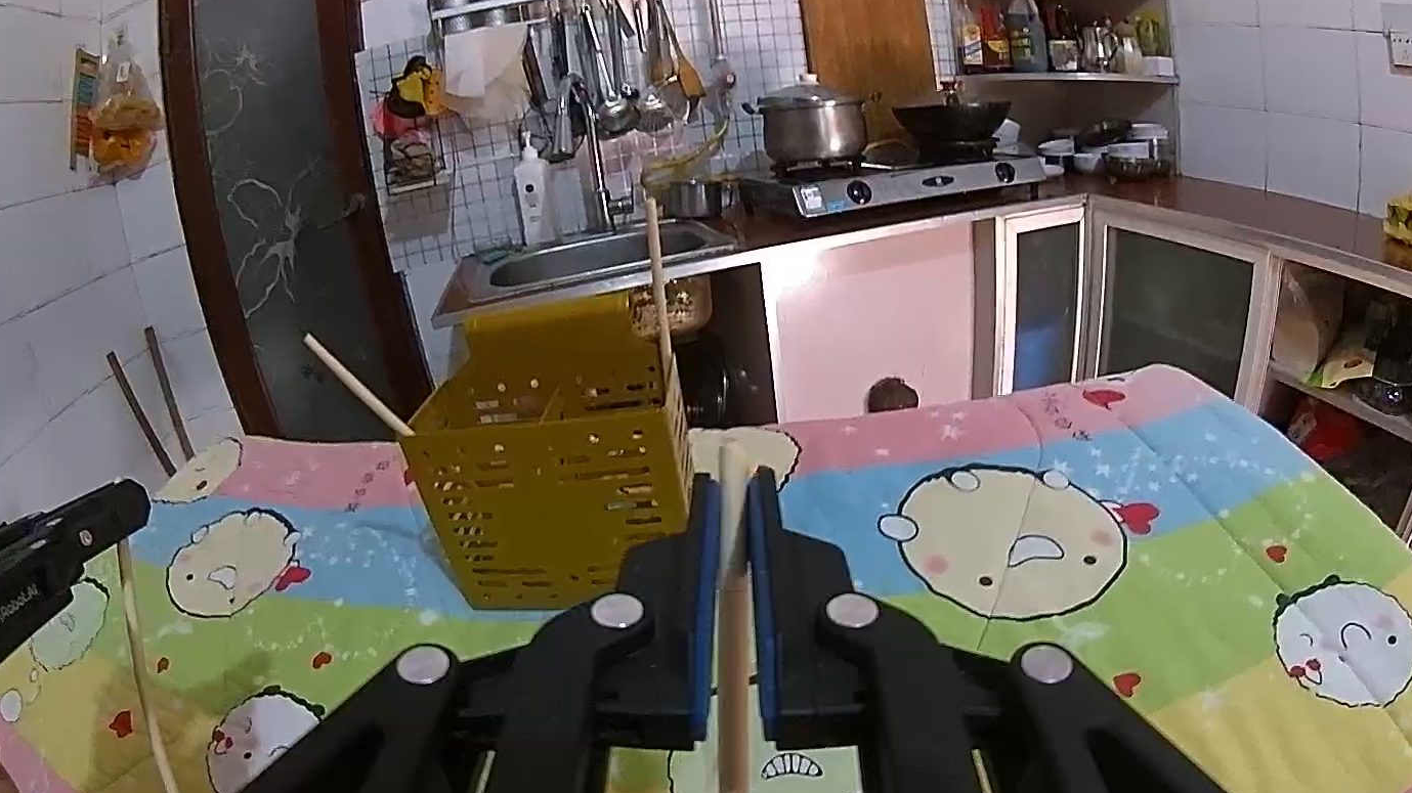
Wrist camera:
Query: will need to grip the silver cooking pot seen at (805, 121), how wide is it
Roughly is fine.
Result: 236 millimetres
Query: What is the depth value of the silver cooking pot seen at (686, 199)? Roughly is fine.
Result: 1577 millimetres
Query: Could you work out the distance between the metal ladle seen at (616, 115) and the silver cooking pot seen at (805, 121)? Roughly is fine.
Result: 467 millimetres
